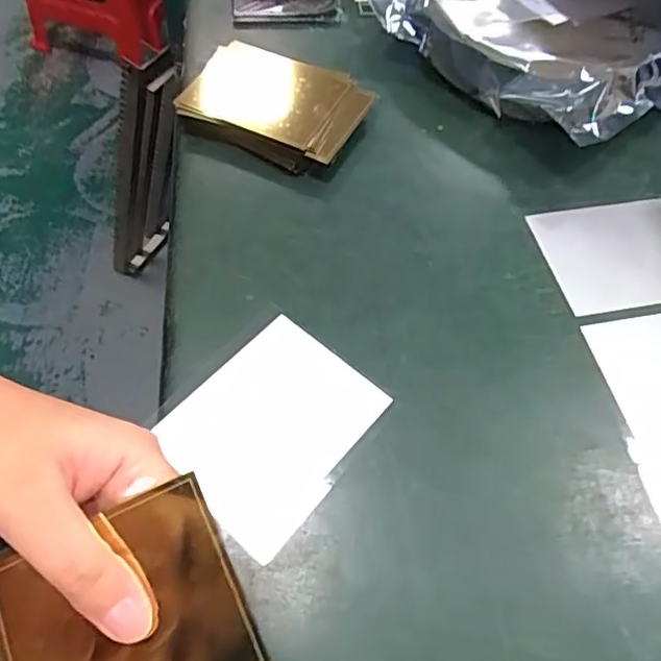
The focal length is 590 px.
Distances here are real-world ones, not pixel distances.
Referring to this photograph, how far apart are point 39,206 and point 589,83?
1303 mm

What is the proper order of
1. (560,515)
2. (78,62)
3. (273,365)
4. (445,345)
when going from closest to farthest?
(560,515) → (445,345) → (273,365) → (78,62)

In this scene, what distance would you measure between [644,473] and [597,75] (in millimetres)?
266

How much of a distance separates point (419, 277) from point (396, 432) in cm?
9.8

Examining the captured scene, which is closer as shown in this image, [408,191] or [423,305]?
[423,305]

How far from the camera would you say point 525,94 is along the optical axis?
0.405 metres

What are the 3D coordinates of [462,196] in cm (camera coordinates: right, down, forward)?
(8.4, -8.5, 37.2)

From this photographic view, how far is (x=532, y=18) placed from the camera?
16.81 inches

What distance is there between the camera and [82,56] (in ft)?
5.342

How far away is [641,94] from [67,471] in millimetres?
427

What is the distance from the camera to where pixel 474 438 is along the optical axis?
298 mm

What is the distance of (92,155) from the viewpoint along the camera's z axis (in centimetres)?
145.8

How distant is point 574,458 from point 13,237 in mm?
1332

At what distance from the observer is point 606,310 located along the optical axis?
13.48 inches

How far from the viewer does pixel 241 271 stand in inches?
13.52

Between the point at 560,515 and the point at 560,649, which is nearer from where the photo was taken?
the point at 560,649

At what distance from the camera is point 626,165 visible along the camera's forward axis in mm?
408

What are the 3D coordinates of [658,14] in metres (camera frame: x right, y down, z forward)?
(0.241, -0.233, 0.432)

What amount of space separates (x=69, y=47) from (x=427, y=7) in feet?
5.170

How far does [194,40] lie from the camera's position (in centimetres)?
47.1

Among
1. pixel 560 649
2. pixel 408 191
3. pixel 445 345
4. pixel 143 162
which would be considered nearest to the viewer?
pixel 560 649

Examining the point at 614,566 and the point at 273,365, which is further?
the point at 273,365

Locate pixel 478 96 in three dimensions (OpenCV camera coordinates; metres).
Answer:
(0.108, -0.171, 0.429)
